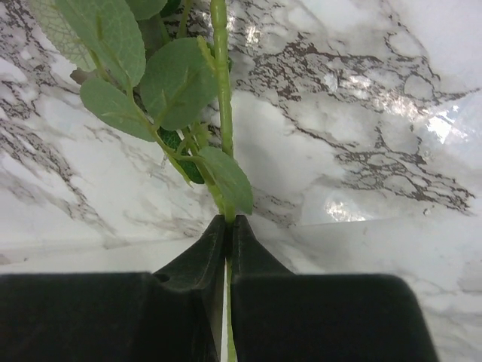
Suppose the right side of the image were blacked out. Would the leaf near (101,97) be hidden?
Answer:
no
Which side of the image centre is crowded by the leaf, left or right?
Answer:
left
